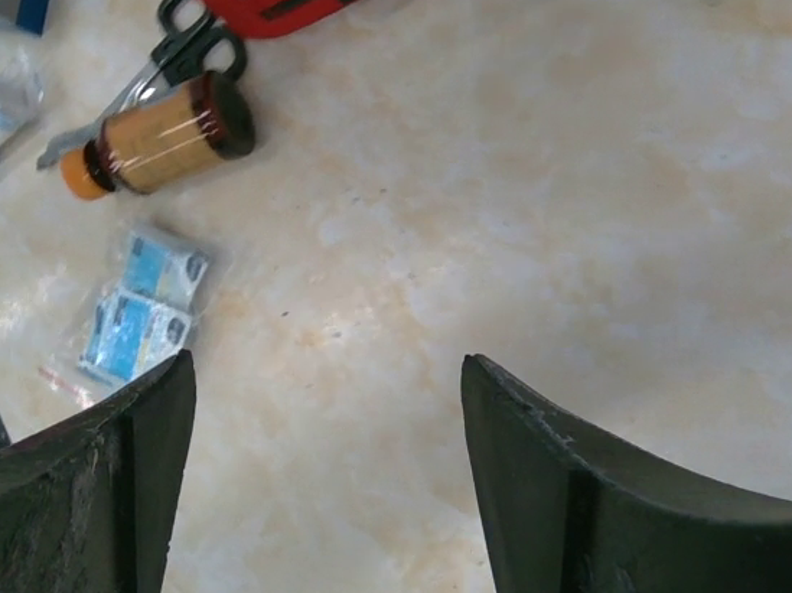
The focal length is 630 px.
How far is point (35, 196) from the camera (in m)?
0.38
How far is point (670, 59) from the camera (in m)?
0.26
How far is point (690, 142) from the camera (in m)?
0.26
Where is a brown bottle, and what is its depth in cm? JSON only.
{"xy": [183, 133], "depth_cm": 29.4}
